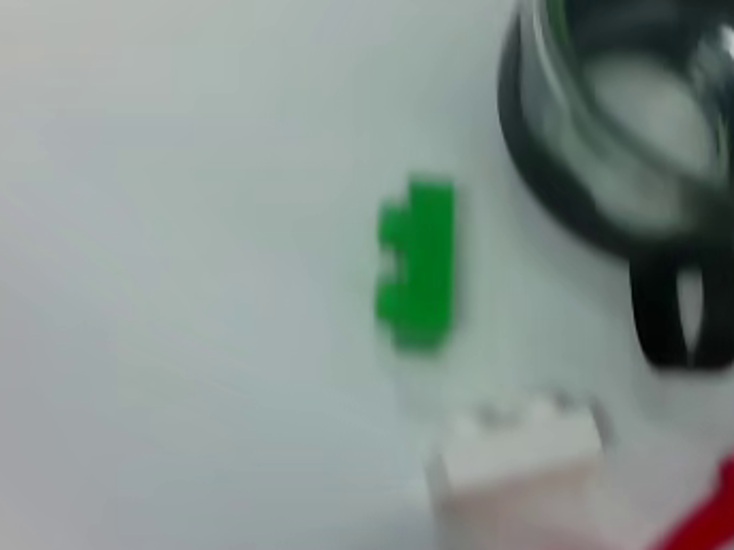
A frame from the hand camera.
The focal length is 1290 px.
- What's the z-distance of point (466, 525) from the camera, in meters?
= 0.248
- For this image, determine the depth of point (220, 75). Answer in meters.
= 0.273
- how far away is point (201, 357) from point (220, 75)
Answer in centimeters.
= 6.2
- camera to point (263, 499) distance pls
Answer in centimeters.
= 24.3
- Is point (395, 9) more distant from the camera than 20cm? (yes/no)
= yes
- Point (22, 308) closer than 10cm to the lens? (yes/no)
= no
